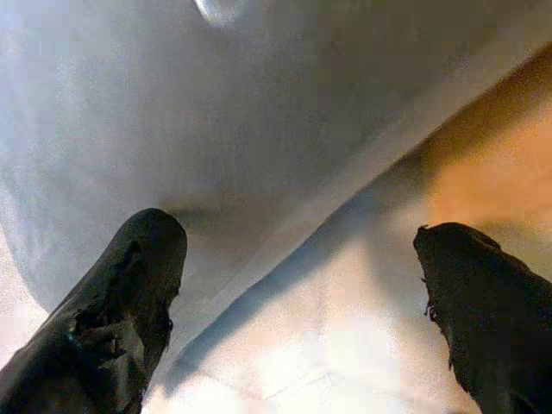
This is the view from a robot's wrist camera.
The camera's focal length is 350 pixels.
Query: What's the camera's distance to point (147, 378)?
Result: ~7.2 centimetres
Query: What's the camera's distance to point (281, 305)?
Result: ~18.1 centimetres
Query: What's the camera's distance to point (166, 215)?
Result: ~9.6 centimetres
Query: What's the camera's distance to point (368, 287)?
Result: ~15.6 centimetres
